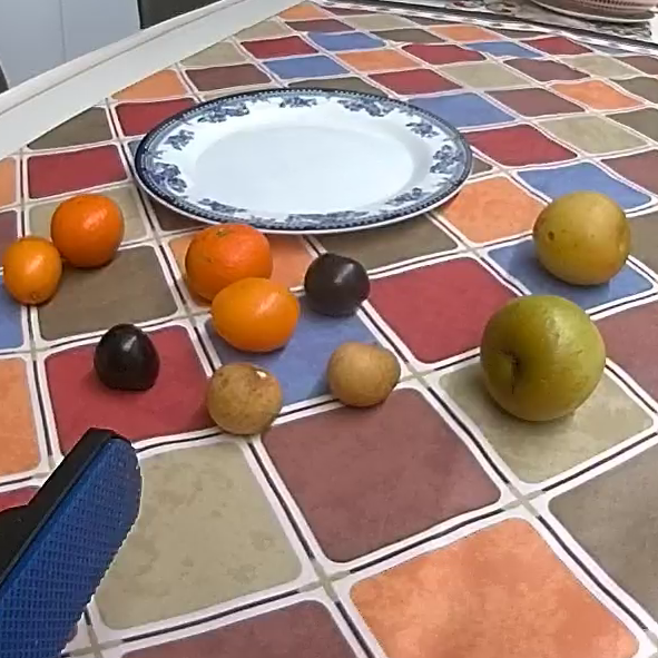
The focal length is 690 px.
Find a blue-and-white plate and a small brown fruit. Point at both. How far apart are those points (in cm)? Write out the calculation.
Blue-and-white plate: at (278, 159), depth ≈ 44.7 cm
Small brown fruit: at (242, 395), depth ≈ 23.6 cm
Offset in the image plane ≈ 11.0 cm
Depth offset = 44.7 − 23.6 = 21.1 cm
Total distance = √(offset in the image plane² + depth offset²) = √(11.0² + 21.1²) = 23.8 cm
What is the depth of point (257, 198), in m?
0.400
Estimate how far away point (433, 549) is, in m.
0.210
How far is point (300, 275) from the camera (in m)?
0.341
